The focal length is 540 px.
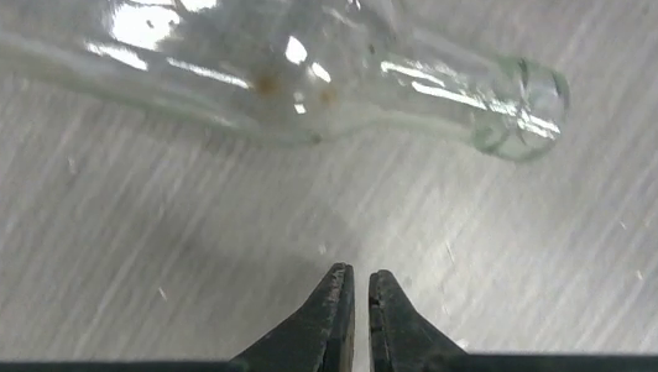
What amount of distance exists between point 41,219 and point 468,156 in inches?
5.37

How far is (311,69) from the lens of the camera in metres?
0.17

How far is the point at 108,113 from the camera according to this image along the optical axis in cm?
17.0

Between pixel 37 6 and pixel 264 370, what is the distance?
14.2 cm

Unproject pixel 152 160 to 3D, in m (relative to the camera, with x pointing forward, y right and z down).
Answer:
(0.171, -0.054, -0.008)

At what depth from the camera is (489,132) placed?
17.3 cm

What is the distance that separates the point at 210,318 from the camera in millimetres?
175

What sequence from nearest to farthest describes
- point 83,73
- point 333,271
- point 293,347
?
point 293,347 → point 333,271 → point 83,73

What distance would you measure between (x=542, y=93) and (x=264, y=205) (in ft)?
0.32

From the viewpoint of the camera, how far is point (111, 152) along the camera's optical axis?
0.17 meters

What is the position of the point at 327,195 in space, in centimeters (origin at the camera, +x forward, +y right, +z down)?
(17.4, 0.0, 0.3)

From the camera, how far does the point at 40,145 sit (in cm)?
17.0

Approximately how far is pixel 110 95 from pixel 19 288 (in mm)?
67

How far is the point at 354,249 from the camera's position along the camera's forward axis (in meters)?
0.17

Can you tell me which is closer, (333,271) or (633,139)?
(333,271)

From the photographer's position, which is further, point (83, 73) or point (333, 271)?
point (83, 73)

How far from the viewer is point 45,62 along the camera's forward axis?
0.551 feet

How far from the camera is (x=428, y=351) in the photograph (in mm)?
84

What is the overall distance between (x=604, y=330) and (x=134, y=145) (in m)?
0.17

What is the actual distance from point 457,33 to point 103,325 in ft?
0.48

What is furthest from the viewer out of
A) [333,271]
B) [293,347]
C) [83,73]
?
[83,73]

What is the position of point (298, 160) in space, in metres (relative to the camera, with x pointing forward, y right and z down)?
(0.172, -0.009, -0.008)

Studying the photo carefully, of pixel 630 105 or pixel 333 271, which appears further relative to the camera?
pixel 630 105
